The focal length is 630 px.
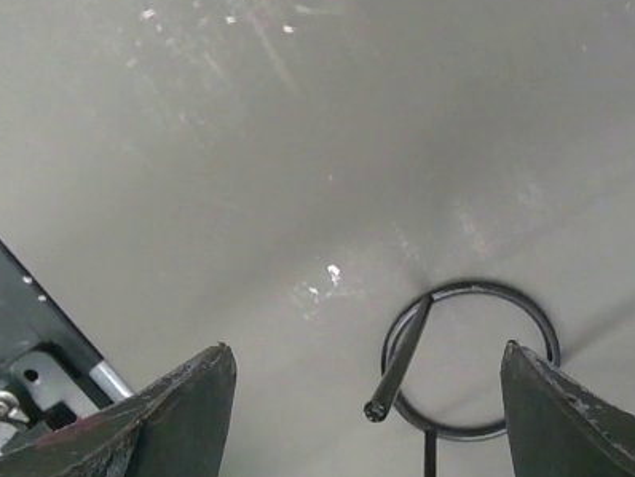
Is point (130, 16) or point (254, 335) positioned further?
point (254, 335)

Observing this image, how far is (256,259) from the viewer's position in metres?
0.280

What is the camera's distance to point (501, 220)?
0.263 m

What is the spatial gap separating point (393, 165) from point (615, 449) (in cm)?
19.1

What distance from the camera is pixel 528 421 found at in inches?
4.54

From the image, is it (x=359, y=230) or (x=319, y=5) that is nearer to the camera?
(x=319, y=5)

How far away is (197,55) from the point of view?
25.9cm

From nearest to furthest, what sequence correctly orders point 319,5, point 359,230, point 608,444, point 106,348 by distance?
point 608,444 < point 319,5 < point 359,230 < point 106,348

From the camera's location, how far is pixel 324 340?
28.8 cm

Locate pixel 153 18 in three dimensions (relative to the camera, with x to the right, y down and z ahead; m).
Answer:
(-0.063, -0.086, 0.256)

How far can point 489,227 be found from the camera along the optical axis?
0.265 meters

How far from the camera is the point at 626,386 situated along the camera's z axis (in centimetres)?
27.9

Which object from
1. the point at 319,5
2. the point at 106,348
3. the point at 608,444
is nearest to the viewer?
the point at 608,444

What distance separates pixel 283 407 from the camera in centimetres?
30.0

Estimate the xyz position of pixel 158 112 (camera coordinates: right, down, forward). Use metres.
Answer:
(-0.064, -0.051, 0.267)

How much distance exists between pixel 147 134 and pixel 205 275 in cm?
6.4

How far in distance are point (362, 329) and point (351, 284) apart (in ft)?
0.073

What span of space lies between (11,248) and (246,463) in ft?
0.485

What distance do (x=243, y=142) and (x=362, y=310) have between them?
9.0cm

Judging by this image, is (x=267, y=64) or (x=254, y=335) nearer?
(x=267, y=64)

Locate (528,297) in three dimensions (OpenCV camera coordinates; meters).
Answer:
(0.095, 0.026, 0.272)

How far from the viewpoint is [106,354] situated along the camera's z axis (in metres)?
0.301

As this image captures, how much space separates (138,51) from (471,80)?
13.3cm
